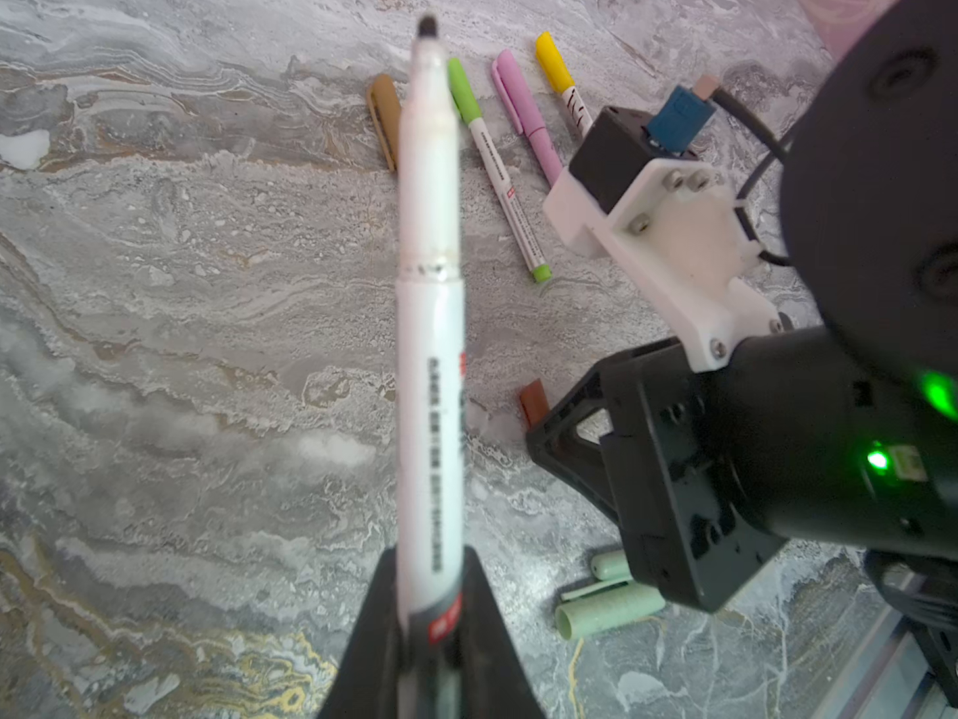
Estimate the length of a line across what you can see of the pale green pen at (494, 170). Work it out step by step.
True size ≈ 13.9 cm
Opposite edges: (448, 62), (543, 281)
Size in pixels = √((543 − 448)² + (281 − 62)²) = 239 px
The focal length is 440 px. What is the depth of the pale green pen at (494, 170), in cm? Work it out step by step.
Distance from the camera = focal length × true size ÷ size in pixels = 440 × 13.9 ÷ 239 = 25.6 cm
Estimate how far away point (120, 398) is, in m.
0.174
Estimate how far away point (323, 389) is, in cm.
20.2
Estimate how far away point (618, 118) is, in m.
0.155
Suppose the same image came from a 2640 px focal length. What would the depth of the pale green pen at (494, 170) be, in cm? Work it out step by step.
Distance from the camera = focal length × true size ÷ size in pixels = 2640 × 13.9 ÷ 239 = 153.5 cm
